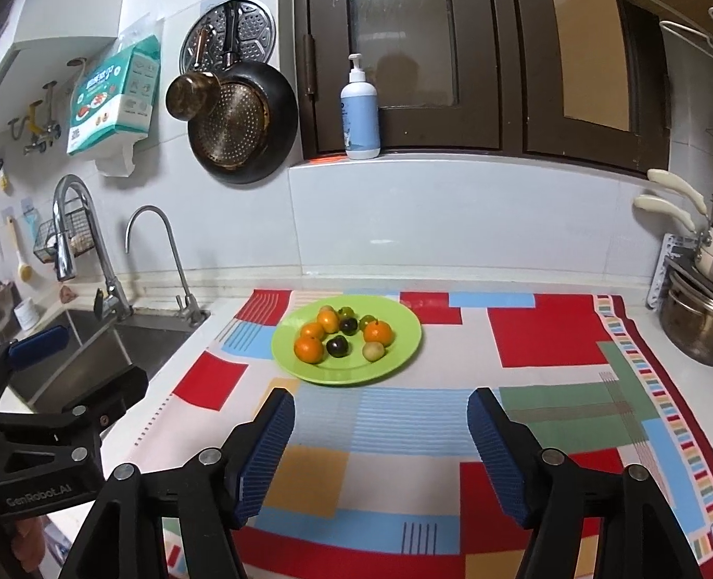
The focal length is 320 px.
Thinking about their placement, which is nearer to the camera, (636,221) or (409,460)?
(409,460)

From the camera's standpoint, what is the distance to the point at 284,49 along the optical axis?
0.432 metres

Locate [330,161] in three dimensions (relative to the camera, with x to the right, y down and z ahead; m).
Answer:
(-0.046, -0.216, 0.511)

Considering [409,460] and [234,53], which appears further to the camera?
[234,53]

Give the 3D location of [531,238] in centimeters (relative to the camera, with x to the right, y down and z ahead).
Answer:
(29.5, -9.0, 48.3)

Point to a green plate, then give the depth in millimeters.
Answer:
[403,349], 417 millimeters

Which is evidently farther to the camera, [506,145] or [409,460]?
[506,145]

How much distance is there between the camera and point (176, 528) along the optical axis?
0.208 meters

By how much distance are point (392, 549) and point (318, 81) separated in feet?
2.192

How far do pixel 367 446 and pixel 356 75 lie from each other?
20.63 inches

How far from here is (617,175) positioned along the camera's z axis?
41.2 cm

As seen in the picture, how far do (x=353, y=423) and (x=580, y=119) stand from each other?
24.73 inches

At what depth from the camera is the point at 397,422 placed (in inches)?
12.87

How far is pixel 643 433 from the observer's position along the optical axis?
0.231 meters

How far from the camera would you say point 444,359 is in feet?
1.354

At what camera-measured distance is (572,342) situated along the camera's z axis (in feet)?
1.317

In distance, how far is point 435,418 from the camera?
0.324 metres

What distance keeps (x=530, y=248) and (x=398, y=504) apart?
0.452 meters
